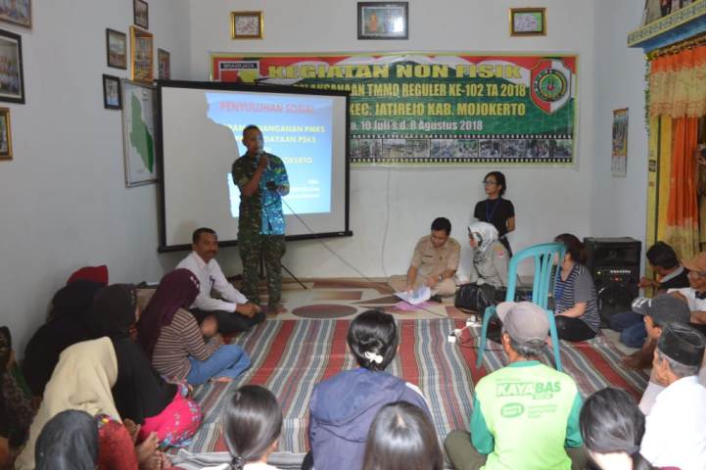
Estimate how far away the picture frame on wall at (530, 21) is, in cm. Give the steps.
Endpoints: (509, 21), (546, 21)
Physical size ≈ 35.1 cm
Size in the image = 546 - 509 = 37 px
Focal length ≈ 770 px
Distance from the camera = focal length × physical size / size in the image = 770 × 35.1 / 37 = 730.5 cm
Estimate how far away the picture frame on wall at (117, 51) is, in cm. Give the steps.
Endpoints: (116, 30), (117, 69)
Physical size ≈ 27.7 cm
Size in the image = √((117 - 116)² + (69 - 30)²) = 39 px
Distance from the camera = focal length × physical size / size in the image = 770 × 27.7 / 39 = 546.9 cm
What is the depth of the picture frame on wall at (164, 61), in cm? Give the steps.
Endpoints: (163, 48), (163, 79)
Physical size ≈ 26.0 cm
Size in the image = 79 - 48 = 31 px
Distance from the camera = focal length × physical size / size in the image = 770 × 26.0 / 31 = 645.8 cm
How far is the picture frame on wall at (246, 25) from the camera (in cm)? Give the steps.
Endpoints: (231, 25), (263, 25)
Physical size ≈ 30.9 cm
Size in the image = 263 - 231 = 32 px
Distance from the camera = focal length × physical size / size in the image = 770 × 30.9 / 32 = 743.5 cm
